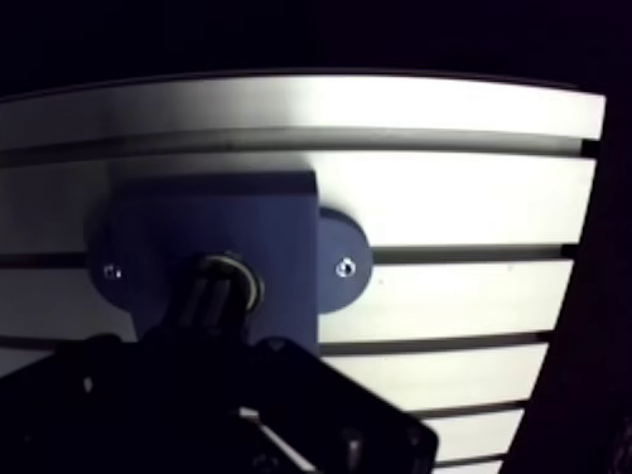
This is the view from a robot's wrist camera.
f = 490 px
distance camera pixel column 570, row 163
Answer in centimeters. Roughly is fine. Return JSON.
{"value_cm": 19}

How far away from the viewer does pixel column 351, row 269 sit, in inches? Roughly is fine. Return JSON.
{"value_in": 8}

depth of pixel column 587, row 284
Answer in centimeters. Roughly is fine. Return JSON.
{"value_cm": 128}

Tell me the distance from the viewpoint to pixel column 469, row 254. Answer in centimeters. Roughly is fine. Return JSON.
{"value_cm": 21}

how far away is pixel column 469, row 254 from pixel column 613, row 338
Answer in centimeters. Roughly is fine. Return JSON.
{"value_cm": 157}

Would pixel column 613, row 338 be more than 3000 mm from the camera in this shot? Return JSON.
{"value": false}

